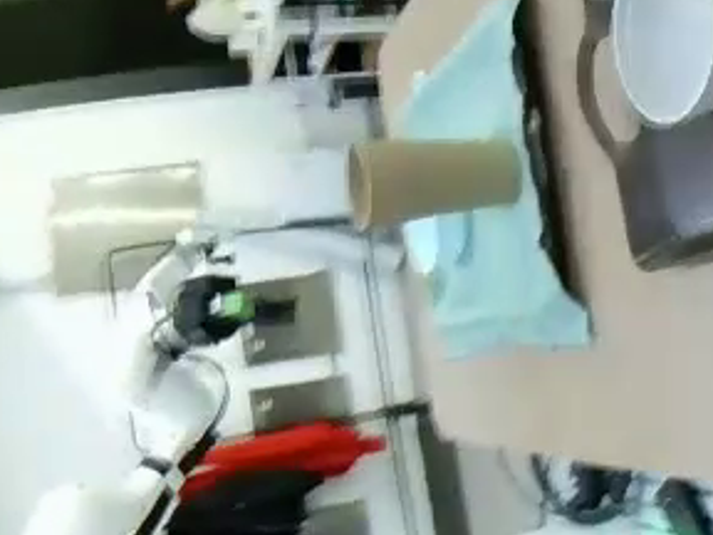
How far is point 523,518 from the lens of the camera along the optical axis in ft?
10.685

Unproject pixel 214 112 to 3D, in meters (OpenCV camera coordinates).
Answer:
(-0.742, -0.795, 4.548)

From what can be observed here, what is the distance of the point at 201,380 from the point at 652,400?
0.733 meters

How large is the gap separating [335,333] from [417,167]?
376.0cm

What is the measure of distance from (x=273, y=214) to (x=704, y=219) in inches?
159.30

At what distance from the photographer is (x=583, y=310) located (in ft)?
2.470

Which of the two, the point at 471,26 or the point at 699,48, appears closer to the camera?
the point at 699,48

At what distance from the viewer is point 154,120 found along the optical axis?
447.7cm

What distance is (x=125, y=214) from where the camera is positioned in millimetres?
4386

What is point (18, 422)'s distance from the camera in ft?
13.569

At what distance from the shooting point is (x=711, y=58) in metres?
0.455

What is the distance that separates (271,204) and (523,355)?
3717 mm

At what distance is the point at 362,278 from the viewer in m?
4.621

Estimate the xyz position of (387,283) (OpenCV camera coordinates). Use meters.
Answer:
(0.157, 0.082, 4.640)

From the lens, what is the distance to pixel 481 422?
1072 mm

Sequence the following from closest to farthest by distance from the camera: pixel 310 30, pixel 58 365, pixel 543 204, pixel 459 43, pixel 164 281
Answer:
pixel 543 204 < pixel 459 43 < pixel 164 281 < pixel 310 30 < pixel 58 365

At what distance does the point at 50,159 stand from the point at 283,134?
1.195 m

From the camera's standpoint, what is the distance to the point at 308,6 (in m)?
3.304

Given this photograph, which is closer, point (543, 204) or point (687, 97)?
point (687, 97)

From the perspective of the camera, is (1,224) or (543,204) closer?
(543,204)

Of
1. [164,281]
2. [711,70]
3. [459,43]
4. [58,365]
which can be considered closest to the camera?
[711,70]

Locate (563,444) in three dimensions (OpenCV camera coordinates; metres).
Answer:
(0.199, 0.172, 0.842)

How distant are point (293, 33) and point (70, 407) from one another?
2100 millimetres
